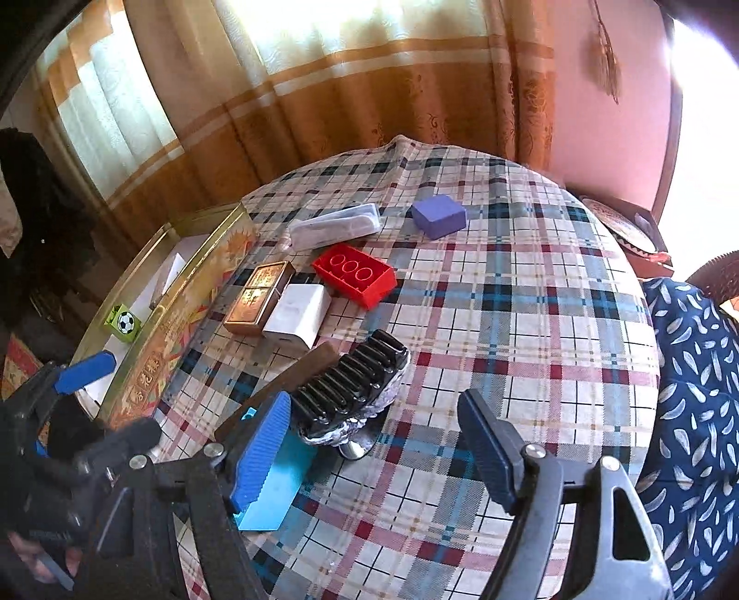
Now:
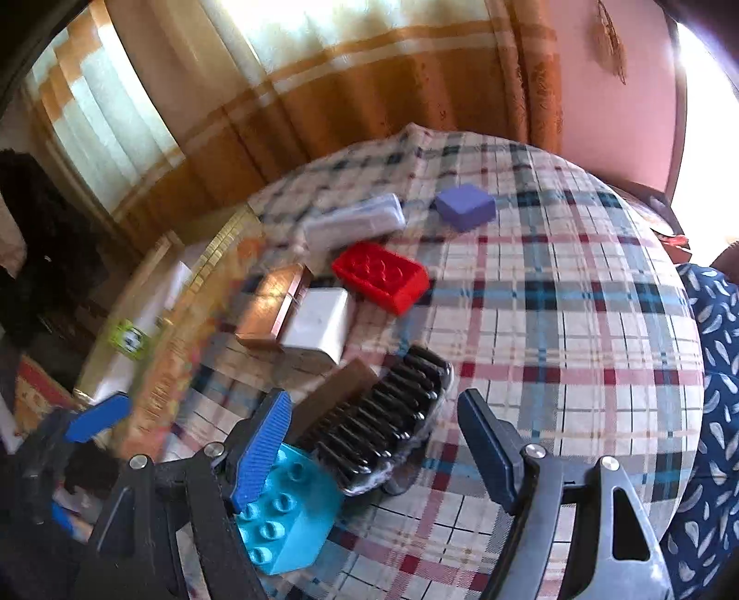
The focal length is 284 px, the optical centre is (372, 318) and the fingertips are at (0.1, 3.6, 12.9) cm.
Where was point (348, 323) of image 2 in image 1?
[322, 314]
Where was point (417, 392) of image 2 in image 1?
[376, 367]
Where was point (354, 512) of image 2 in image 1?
[317, 479]
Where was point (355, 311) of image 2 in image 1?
[330, 304]
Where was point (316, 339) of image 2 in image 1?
[293, 327]
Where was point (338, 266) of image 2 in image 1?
[318, 264]
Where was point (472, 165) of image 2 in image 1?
[451, 177]
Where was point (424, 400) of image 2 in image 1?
[381, 374]
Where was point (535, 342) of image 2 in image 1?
[487, 338]
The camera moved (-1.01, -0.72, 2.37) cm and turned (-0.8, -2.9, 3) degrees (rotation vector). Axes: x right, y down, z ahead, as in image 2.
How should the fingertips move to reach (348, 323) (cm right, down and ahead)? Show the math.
In image 1: (322, 314)
Lens distortion: too large to triangulate
Estimated depth ≈ 18.9 cm
Right of the camera = (x − centre x) × depth ÷ focal length = (348 − 372) × 18.9 ÷ 284 = -1.6 cm
Down from the camera = (y − centre y) × depth ÷ focal length = (323 − 318) × 18.9 ÷ 284 = 0.3 cm
From the fingertips = (right, down, depth) − fingertips = (-1.6, 0.3, 18.9) − (0.1, 3.6, 12.9) = (-1.7, -3.3, 6.0) cm
Between the fingers? no
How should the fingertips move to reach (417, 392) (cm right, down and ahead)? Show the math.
In image 1: (376, 367)
Lens distortion: small
Without the rotation = (376, 367) rotated by (0.8, 2.9, -3) degrees = (393, 362)
Parallax in y = 362 − 392 = -30 px
Pixels from centre = 362 − 318 = 44 px
Depth = (focal length × move down − pixels from centre × move ahead) ÷ parallax = (284 × (-0.72) − 44 × 2.37) ÷ (-30) = (-204.48 − 104.28) ÷ (-30) = -308.76 ÷ (-30) = 10.3 cm
Right of the camera = (x − centre x) × depth ÷ focal length = (417 − 372) × 10.3 ÷ 284 = 1.6 cm
Down from the camera = (y − centre y) × depth ÷ focal length = (392 − 318) × 10.3 ÷ 284 = 2.7 cm
From the fingertips = (right, down, depth) − fingertips = (1.6, 2.7, 10.3) − (0.1, 3.6, 12.9) = (1.5, -0.9, -2.6) cm
Between the fingers? maybe
